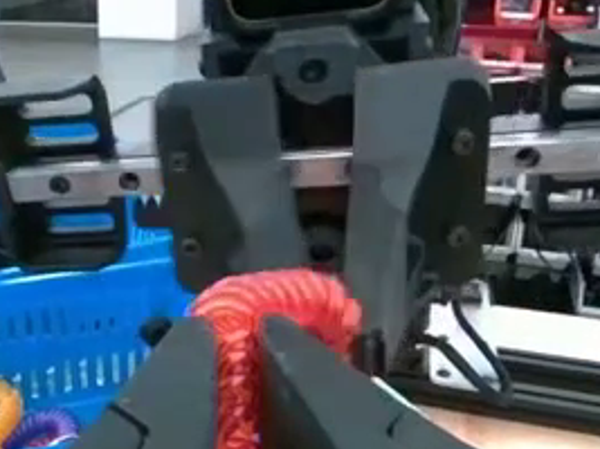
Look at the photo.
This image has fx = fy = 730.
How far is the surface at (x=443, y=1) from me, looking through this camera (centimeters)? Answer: About 31.7 cm
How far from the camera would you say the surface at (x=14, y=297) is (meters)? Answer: About 0.268 m
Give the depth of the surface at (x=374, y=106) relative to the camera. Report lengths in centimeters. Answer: About 16.7 cm
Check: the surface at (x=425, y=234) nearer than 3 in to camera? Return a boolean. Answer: False
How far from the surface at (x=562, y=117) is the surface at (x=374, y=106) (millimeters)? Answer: About 58 mm
